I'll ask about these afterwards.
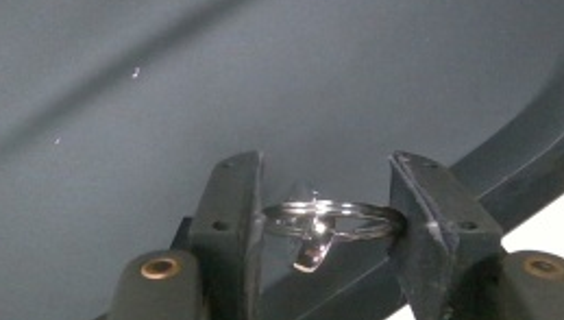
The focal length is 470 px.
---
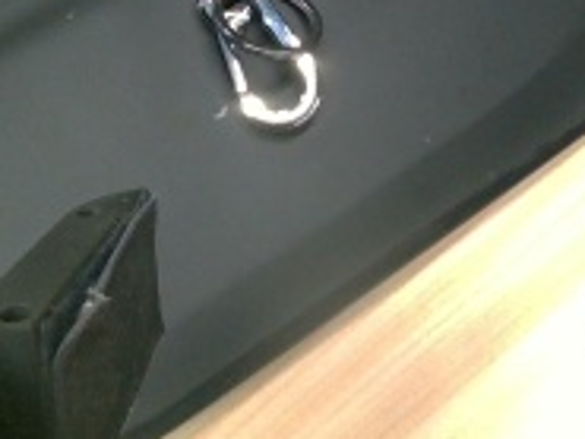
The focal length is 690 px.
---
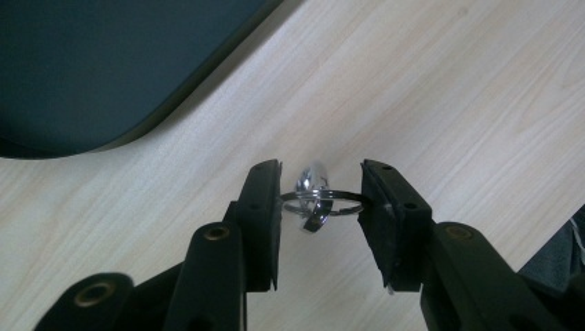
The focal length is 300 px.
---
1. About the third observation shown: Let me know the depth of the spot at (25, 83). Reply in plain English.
Depth: 159 mm.
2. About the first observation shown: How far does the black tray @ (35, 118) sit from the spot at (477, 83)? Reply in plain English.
roughly 150 mm
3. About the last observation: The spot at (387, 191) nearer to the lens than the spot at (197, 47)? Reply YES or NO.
YES
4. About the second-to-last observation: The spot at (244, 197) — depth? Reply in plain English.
184 mm or so.
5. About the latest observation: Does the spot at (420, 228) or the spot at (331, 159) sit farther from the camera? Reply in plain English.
Farther: the spot at (331, 159)
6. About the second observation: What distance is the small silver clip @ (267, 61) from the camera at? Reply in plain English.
That's 190 mm.
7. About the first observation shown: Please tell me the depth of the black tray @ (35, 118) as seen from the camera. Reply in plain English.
149 mm or so.
